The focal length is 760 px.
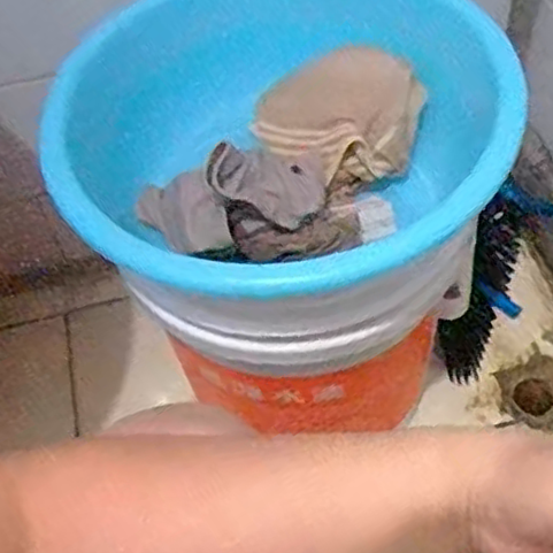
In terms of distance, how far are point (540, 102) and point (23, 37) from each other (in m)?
0.566

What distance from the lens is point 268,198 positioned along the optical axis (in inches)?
21.40

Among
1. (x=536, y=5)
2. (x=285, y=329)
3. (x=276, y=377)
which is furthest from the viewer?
(x=536, y=5)

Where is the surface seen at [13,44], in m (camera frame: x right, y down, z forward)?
(-0.279, -0.246, 0.827)

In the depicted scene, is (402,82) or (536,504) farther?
(402,82)

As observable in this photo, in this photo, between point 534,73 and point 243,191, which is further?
point 534,73

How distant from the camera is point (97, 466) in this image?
0.331 metres

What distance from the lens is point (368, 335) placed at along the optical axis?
55.4cm

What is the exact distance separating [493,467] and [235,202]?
1.040ft

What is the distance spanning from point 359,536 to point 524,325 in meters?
0.655

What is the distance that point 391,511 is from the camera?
30.4 cm

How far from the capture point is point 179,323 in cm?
55.3

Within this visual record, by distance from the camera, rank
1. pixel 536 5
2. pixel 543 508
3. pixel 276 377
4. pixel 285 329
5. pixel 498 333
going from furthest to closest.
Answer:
pixel 498 333
pixel 536 5
pixel 276 377
pixel 285 329
pixel 543 508

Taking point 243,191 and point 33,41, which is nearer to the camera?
point 243,191

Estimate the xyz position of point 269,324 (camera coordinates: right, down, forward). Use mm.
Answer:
(-5, 34, 534)

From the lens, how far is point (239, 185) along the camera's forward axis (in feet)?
1.820

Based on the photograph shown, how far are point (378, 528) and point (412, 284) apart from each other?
0.257 metres

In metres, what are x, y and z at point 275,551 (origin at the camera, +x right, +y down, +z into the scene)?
(-0.001, 0.117, 0.320)

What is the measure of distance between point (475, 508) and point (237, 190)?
322mm

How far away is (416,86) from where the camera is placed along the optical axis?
624 millimetres

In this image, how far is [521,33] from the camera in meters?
0.810

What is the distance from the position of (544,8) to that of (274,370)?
49.2 cm

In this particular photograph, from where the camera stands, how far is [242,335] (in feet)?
1.783
